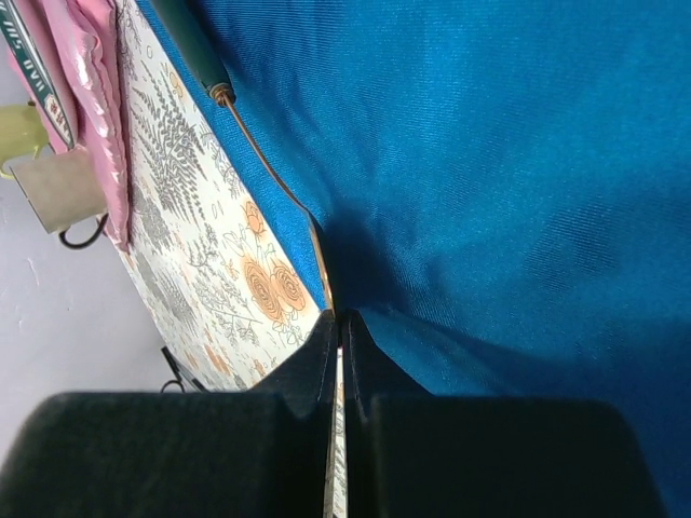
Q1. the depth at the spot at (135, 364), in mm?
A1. 928 millimetres.

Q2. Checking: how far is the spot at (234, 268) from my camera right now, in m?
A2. Depth: 0.279 metres.

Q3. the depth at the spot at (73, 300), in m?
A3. Estimated at 0.850 metres.

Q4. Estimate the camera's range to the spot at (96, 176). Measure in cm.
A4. The depth is 50.4 centimetres.

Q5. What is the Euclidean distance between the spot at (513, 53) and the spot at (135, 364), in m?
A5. They're about 1.017 metres apart.

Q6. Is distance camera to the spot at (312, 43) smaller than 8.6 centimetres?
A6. No

